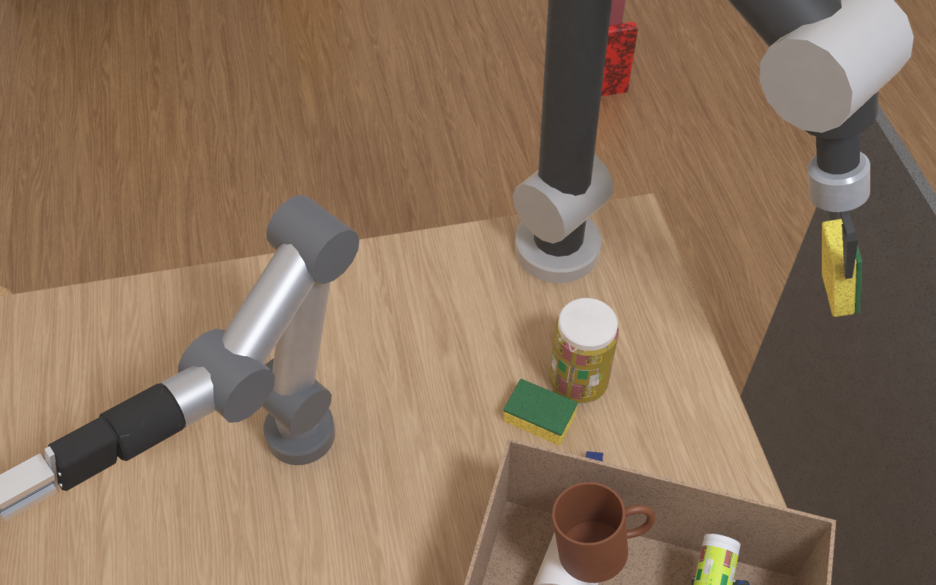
- How far from the camera would you say the mug @ column 594, row 523 is?
- approximately 133 cm
- Camera distance of the jar @ column 583, row 349?
- approximately 142 cm
- Which has the larger distance to the camera, the spot at pixel column 113, row 441 or the spot at pixel column 653, row 507?
- the spot at pixel column 653, row 507
